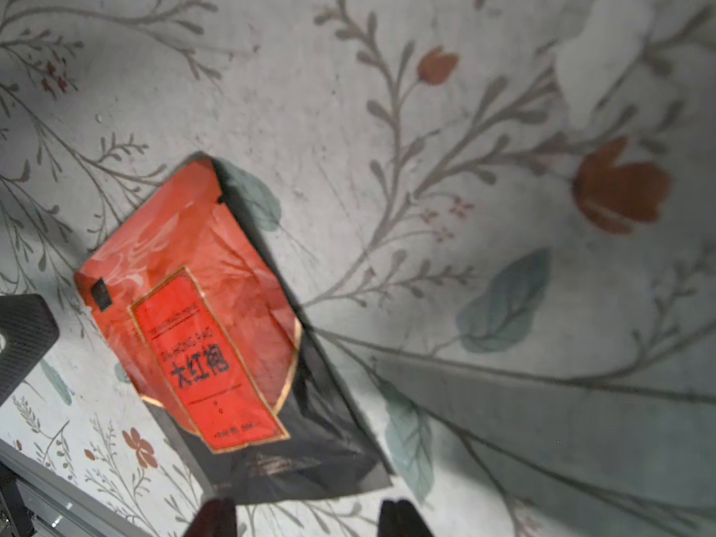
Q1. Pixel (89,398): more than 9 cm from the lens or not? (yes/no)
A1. Yes

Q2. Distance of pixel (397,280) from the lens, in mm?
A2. Approx. 98 mm

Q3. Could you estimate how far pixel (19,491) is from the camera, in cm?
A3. Approx. 29.3 cm

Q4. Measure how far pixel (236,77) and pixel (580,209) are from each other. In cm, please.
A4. Approx. 7.1 cm

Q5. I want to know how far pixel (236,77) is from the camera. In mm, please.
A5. Approx. 99 mm

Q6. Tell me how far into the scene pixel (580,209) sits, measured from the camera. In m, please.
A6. Approx. 0.078 m

